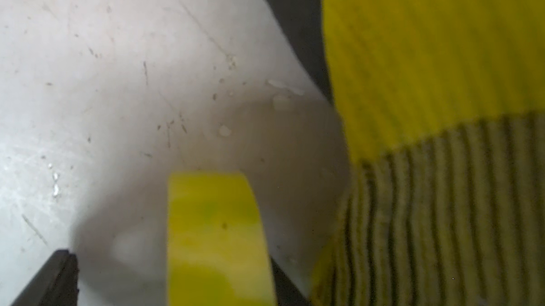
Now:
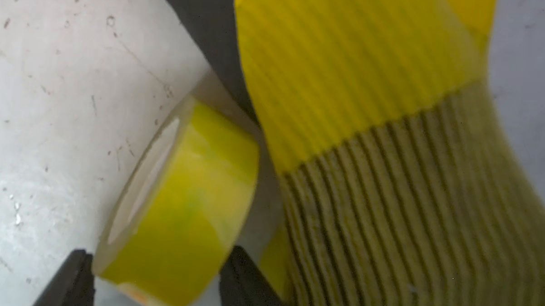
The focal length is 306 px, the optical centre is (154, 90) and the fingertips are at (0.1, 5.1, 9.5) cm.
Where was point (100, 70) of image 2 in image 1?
[155, 33]
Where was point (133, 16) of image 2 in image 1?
out of view
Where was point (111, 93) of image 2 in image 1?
[166, 60]
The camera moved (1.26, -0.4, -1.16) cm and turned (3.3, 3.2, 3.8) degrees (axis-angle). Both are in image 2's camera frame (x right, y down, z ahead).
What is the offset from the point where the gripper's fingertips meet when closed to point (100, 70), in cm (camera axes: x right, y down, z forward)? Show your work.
Match in image 1: (155, 33)
Lens distortion: small
Corrected for the turn = (155, 33) rotated by (-3.3, -3.2, -3.8) degrees = (135, 52)
Parallax in x = 135 − 100 = 35 px
Pixels from centre = 135 − 154 = -19 px
Depth = (focal length × move right − pixels from centre × move ahead) ÷ parallax = (306 × 1.26 − (-19) × (-1.16)) ÷ 35 = (385.56 − 22.04) ÷ 35 = 363.52 ÷ 35 = 10.4 cm
Right of the camera = (x − centre x) × depth ÷ focal length = (100 − 154) × 10.4 ÷ 306 = -1.8 cm
Down from the camera = (y − centre y) × depth ÷ focal length = (70 − 90) × 10.4 ÷ 306 = -0.7 cm
Offset = (right, down, depth) − fingertips = (-1.8, -0.7, 10.4) − (0.1, 5.1, 9.5) = (-1.9, -5.8, 0.9) cm
Between the fingers? no
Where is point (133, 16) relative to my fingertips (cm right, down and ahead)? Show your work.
Match in image 1: out of view, so can't triangulate
Estimated depth ≈ 10.3 cm
Right of the camera ≈ -0.7 cm
Down from the camera ≈ -2.3 cm
Offset = (right, down, depth) − fingertips = (-0.7, -2.3, 10.3) − (0.1, 5.1, 9.5) = (-0.8, -7.4, 0.8) cm
Between the fingers? no
